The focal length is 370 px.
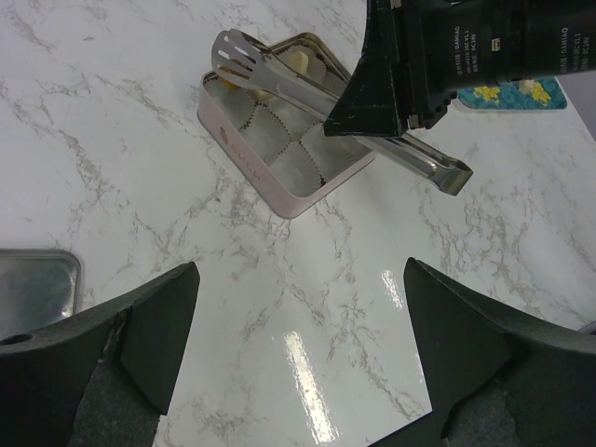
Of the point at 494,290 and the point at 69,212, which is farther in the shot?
the point at 494,290

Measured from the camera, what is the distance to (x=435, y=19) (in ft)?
0.761

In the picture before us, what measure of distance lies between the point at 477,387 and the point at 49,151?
0.432 metres

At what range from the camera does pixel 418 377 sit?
41.3cm

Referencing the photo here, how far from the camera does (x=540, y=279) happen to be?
20.50 inches

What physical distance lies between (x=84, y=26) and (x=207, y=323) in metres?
0.384

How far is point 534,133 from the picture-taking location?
632 mm

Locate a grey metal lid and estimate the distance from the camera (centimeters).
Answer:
(33, 289), 32.3 centimeters

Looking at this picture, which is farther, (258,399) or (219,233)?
(219,233)

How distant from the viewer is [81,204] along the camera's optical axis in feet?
1.195

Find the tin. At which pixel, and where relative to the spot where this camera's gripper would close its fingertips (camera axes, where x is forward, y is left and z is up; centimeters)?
(244, 154), offset (25.1, 6.3, 9.5)

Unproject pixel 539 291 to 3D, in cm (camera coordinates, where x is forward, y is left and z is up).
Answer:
(51.2, -33.5, -9.7)

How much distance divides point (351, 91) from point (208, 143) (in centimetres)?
20.7

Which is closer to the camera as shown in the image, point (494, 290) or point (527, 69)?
point (527, 69)

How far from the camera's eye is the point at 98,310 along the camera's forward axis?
3.69 inches

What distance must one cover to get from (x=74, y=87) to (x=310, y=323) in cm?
37.2

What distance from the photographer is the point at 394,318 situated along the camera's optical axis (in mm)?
428

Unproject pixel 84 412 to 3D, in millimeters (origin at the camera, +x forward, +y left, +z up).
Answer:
(73, 44, -38)

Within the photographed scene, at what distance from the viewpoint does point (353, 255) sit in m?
0.440
